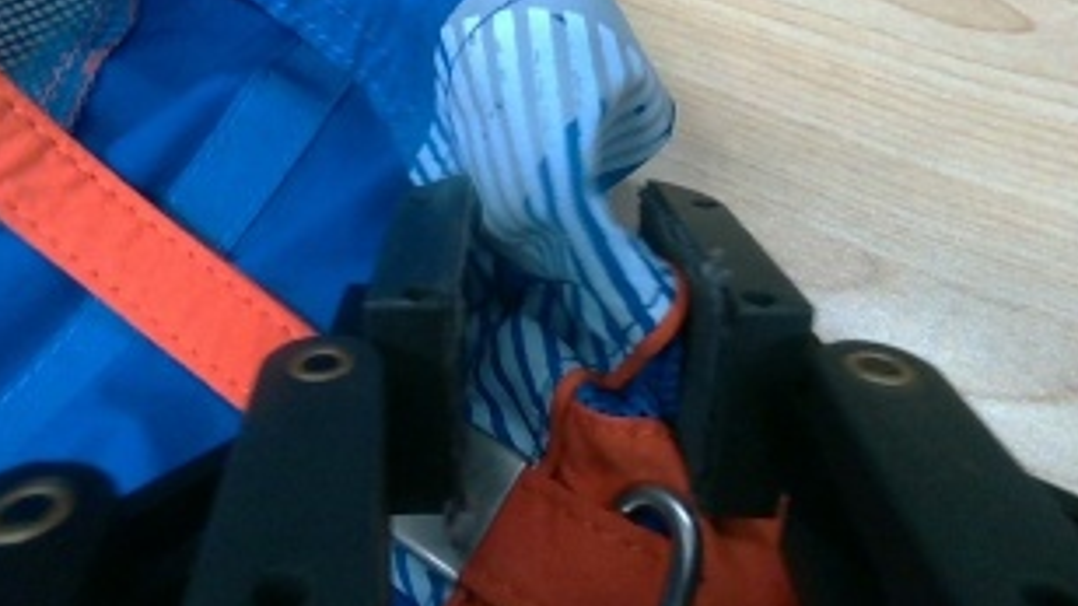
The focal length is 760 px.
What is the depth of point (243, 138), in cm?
10.5
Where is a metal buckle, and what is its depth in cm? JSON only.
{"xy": [666, 537], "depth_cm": 7.1}
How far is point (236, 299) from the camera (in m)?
0.089
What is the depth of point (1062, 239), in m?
0.117
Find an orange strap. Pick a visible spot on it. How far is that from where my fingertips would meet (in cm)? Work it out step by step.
Where the fingertips would meet: at (538, 257), depth ≈ 11.2 cm
Orange strap: at (50, 176), depth ≈ 9.1 cm
Ahead = object depth − fingertip depth = 9.1 − 11.2 = -2.1 cm
Right of the fingertips ≈ -6.0 cm
Down from the fingertips ≈ -1.1 cm
Total distance = √(ahead² + right² + down²) = √((-2.1)² + (-6.0)² + (-1.1)²) = 6.5 cm
